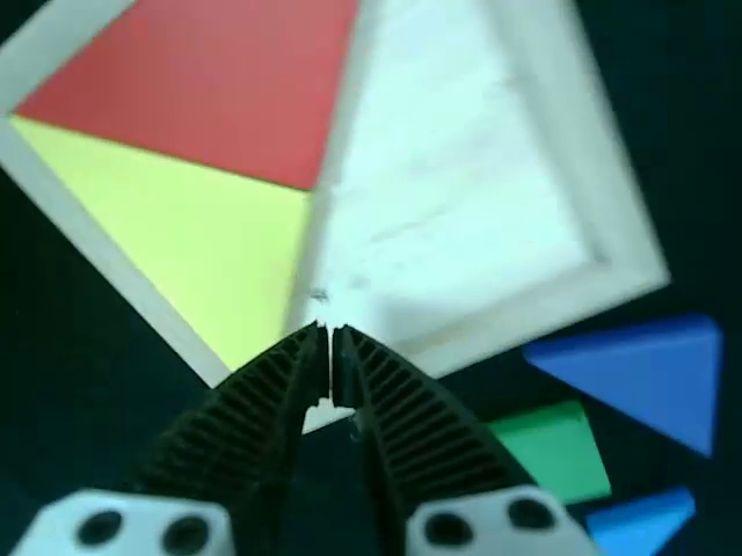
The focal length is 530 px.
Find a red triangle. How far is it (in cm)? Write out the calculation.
Location: (223, 83)
Edges: (98, 37), (334, 96)
Span in the image = sqrt((334 - 98)**2 + (96 - 37)**2) = 243 px
Real span ~ 5.2 cm
Depth = focal length * real span / span in the image = 530 * 5.2 / 243 = 11.3 cm
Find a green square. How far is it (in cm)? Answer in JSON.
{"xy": [550, 439], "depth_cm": 16.6}
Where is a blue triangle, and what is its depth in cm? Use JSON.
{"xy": [653, 371], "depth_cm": 14.9}
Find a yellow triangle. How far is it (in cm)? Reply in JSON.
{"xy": [212, 234], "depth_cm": 13.6}
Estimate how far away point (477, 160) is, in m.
0.127
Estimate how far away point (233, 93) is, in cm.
11.8
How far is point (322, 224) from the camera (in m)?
0.136
